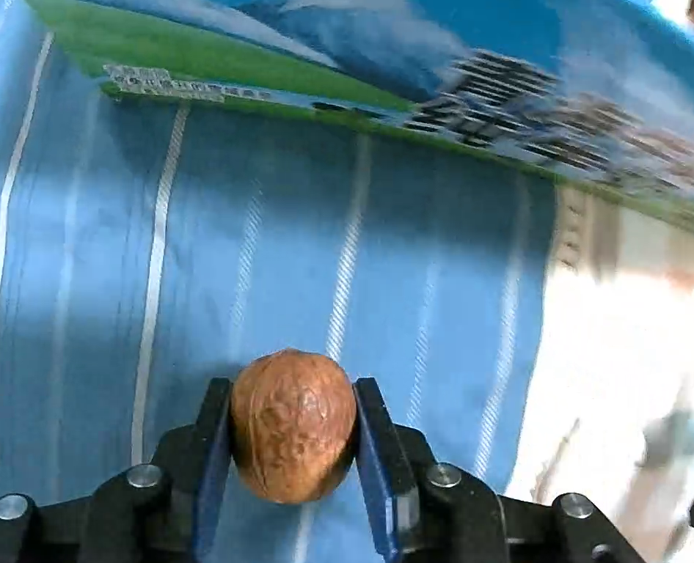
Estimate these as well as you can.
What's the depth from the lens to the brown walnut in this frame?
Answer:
The distance between the camera and the brown walnut comes out to 9.2 cm.
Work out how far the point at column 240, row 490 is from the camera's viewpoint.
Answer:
From where the picture was taken, the point at column 240, row 490 is about 14.2 cm away.
